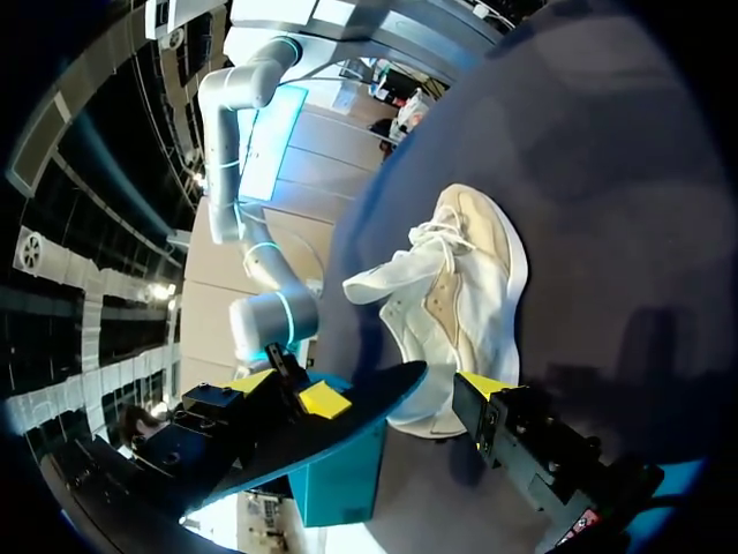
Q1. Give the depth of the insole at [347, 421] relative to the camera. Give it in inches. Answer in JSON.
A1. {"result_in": 6}

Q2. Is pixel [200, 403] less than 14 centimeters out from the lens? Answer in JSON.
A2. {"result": true}

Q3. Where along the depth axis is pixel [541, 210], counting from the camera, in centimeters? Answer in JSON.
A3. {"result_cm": 20}

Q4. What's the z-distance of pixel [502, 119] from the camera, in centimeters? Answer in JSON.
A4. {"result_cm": 26}

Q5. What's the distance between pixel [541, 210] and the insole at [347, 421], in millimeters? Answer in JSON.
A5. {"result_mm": 267}

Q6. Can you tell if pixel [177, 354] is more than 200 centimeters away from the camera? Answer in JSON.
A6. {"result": true}

